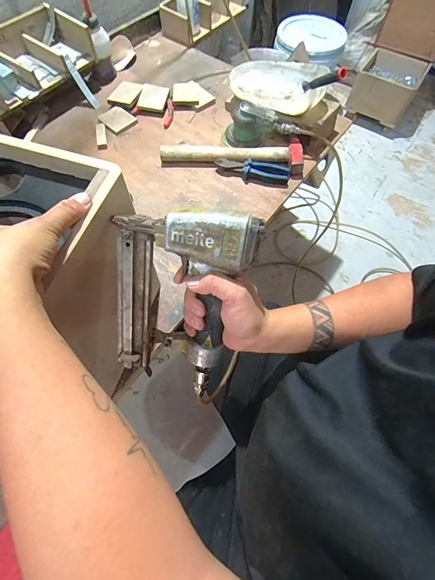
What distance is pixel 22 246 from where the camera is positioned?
23.7cm

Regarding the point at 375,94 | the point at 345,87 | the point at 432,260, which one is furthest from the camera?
the point at 345,87

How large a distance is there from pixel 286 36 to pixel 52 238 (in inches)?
58.82

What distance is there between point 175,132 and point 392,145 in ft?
4.195

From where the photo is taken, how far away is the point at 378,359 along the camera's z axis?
0.287 m

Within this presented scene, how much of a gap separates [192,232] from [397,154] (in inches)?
63.84

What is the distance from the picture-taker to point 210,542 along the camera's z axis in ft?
1.351

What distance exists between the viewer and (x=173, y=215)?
31.2 centimetres

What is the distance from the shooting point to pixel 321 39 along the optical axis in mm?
1258

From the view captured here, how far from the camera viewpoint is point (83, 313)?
35.1 centimetres

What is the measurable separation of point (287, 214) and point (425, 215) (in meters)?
0.622

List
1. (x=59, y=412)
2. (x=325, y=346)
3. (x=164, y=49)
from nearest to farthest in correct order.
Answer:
1. (x=59, y=412)
2. (x=325, y=346)
3. (x=164, y=49)

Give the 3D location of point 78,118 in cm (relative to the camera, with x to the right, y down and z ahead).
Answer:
(-36.8, -45.3, 78.1)

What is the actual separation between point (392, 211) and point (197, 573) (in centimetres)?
149.1

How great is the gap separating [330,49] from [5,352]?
1585 millimetres

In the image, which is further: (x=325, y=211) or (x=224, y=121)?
(x=325, y=211)

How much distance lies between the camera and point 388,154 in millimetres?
1482

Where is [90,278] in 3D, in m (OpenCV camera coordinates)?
(-0.150, -0.013, 0.348)

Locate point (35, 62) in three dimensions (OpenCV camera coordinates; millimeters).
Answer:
(-448, -561, 729)

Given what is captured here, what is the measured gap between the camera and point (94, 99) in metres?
0.797

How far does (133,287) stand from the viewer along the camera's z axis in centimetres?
36.8

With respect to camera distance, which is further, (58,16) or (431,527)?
(58,16)

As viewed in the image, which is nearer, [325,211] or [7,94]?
[7,94]
